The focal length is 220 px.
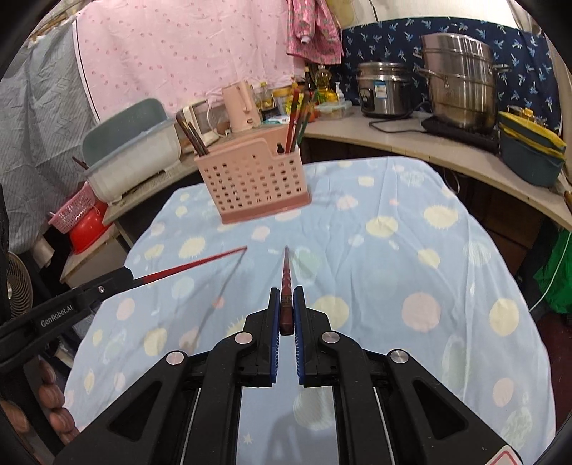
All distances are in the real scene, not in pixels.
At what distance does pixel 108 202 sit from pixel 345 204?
2.725 feet

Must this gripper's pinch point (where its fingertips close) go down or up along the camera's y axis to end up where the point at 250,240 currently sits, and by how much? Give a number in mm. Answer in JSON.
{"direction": "up", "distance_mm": 37}

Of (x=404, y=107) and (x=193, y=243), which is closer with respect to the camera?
(x=193, y=243)

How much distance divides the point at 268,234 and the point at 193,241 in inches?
6.44

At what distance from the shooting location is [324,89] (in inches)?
38.83

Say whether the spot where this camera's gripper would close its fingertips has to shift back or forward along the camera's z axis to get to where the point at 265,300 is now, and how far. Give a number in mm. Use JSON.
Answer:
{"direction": "forward", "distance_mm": 144}

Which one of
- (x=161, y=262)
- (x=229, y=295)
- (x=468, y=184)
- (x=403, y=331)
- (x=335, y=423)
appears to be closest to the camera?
(x=335, y=423)

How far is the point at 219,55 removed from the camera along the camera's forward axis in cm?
79.7

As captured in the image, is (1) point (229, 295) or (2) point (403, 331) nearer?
(2) point (403, 331)

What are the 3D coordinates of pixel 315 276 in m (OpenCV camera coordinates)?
(0.036, 0.046, 0.286)

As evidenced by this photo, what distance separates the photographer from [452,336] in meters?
0.168

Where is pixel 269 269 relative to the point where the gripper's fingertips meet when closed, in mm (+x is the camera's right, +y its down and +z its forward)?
(-28, 5, 186)

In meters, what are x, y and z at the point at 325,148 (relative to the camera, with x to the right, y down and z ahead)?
(0.167, -0.405, 0.912)

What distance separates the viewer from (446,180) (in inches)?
18.83

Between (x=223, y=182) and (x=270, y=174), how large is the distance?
8.9cm

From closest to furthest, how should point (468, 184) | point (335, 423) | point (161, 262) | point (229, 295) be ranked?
point (335, 423) → point (229, 295) → point (161, 262) → point (468, 184)

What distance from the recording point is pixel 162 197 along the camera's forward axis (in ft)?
2.253

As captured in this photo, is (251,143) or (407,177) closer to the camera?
(251,143)

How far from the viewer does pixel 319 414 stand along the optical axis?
154 mm

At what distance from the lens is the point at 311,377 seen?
61 millimetres

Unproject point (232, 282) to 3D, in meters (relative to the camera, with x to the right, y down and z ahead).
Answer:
(-0.080, 0.060, 0.311)

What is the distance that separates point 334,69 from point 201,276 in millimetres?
1441

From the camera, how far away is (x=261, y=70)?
3.237ft

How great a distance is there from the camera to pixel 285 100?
3.253ft

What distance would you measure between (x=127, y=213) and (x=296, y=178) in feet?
2.064

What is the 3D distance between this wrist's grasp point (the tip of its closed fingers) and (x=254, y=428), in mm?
144

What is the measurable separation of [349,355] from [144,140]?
2.780 feet
